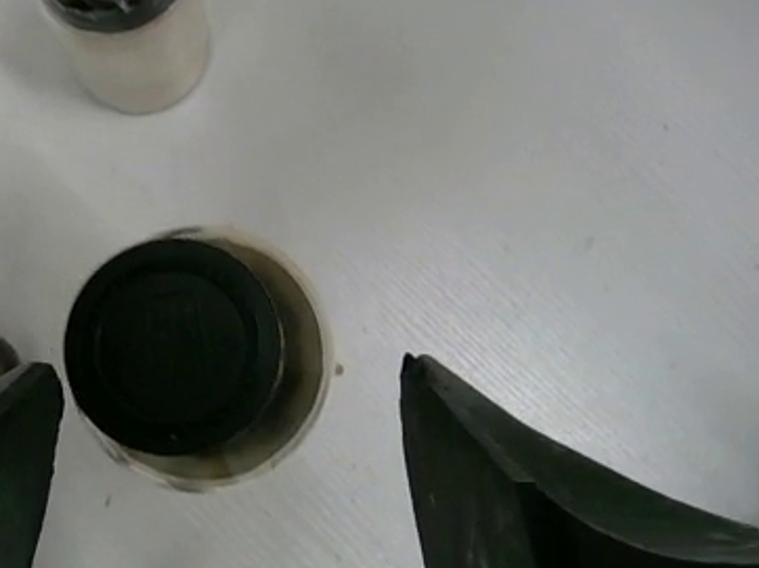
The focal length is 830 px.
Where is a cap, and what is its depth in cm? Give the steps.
Pixel: (172, 353)
Opposite edges: (66, 346), (282, 346)
Size in pixels = 282 − 66 = 216 px
Physical size ≈ 3.1 cm
Distance from the camera = focal length × physical size / size in pixels = 830 × 3.1 / 216 = 11.9 cm
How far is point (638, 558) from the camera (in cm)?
6.1
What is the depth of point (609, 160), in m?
0.38
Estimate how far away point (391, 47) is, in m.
0.38
